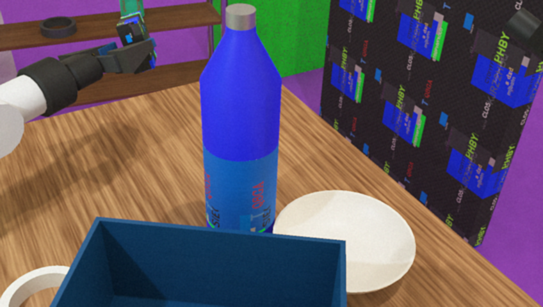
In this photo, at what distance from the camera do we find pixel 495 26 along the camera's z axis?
1.399m

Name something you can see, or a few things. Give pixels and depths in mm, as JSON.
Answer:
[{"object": "bowl", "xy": [363, 231], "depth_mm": 740}, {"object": "box", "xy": [134, 34], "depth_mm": 726}, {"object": "bottle", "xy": [241, 127], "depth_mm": 584}]

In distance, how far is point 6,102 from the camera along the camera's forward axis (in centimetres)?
61.2

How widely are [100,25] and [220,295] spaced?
116.6 centimetres

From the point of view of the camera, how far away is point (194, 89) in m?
1.040

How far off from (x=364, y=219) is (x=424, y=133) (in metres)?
1.066

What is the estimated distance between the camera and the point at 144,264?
0.612 metres

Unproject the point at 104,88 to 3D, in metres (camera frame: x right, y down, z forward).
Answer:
(-0.505, -0.196, 1.688)

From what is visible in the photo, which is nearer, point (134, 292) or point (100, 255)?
point (100, 255)

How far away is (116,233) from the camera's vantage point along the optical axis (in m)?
0.587

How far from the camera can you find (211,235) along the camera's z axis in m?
0.575

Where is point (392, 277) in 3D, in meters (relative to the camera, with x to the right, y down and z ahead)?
(0.142, 0.146, 0.654)

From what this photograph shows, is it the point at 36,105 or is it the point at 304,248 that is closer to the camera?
the point at 304,248

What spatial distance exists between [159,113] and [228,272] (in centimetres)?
43.9

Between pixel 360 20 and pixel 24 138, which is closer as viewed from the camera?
pixel 24 138

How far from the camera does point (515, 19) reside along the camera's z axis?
48.5cm

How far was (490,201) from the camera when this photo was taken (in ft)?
5.374

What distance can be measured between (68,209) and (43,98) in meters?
0.187
